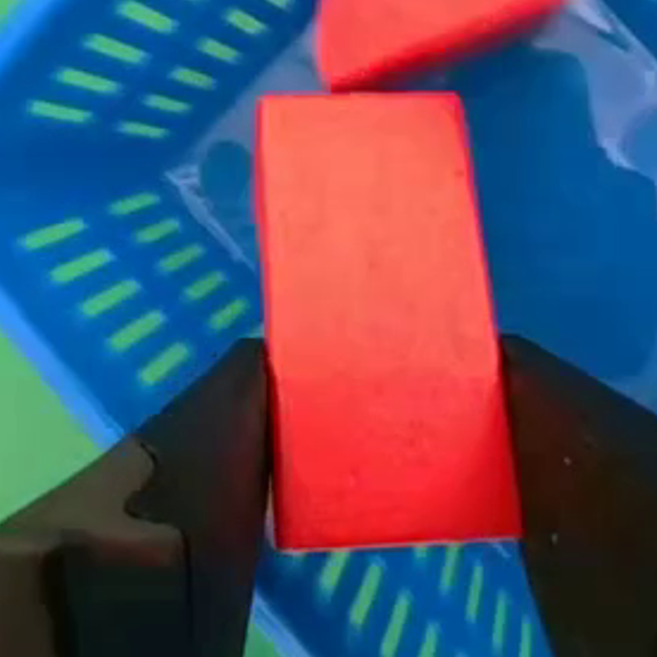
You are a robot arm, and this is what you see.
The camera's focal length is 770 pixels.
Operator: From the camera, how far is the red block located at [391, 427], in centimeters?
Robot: 9.5 cm.
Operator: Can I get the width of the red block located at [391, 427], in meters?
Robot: 0.029 m.
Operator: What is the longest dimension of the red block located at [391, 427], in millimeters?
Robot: 60 mm.
